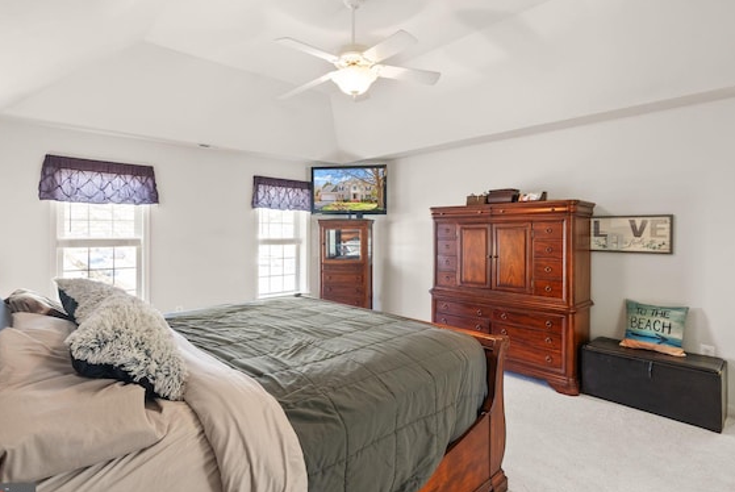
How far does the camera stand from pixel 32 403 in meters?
0.95

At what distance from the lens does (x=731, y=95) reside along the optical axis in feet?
9.38

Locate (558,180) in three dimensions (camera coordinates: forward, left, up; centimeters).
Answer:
(389, -190, 65)

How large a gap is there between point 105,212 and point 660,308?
5246 millimetres

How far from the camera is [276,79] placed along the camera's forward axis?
160 inches

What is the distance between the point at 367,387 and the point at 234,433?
0.56m

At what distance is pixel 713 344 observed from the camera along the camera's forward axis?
10.1ft

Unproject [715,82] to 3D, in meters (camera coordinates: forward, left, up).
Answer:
(2.73, -2.45, 1.15)

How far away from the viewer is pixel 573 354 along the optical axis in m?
3.38

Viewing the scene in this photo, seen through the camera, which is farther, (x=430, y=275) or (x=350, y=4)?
(x=430, y=275)

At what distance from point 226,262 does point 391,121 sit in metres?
2.60

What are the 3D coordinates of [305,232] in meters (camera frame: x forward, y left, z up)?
(5.59, 0.89, 0.20)

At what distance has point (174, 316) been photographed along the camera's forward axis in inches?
100

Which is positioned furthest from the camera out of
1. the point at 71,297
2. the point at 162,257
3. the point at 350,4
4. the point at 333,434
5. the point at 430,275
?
the point at 430,275

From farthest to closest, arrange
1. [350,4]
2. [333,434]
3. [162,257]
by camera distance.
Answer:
[162,257] → [350,4] → [333,434]

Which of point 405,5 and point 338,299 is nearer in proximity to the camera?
point 405,5

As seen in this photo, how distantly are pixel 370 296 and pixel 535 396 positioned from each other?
2405mm

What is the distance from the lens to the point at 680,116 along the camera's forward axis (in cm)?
315

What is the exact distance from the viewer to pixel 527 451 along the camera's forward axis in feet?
8.18

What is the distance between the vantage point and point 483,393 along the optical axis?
202cm

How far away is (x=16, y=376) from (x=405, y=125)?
4122 mm

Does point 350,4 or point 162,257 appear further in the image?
point 162,257

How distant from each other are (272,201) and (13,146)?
2.54 m
